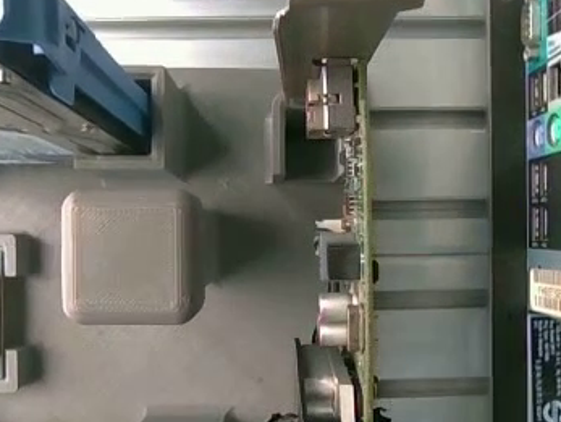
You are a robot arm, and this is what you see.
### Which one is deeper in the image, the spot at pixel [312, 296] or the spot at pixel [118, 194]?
The spot at pixel [312, 296].

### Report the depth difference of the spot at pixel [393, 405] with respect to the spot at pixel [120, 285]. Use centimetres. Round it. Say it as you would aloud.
Fourteen centimetres.

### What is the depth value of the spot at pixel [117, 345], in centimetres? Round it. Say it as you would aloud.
Twenty-seven centimetres.

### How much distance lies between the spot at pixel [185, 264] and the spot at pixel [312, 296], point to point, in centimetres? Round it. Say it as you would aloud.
Fifteen centimetres.

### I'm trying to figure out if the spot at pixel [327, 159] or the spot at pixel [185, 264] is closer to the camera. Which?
The spot at pixel [185, 264].

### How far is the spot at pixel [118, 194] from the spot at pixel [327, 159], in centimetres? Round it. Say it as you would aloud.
Thirteen centimetres.

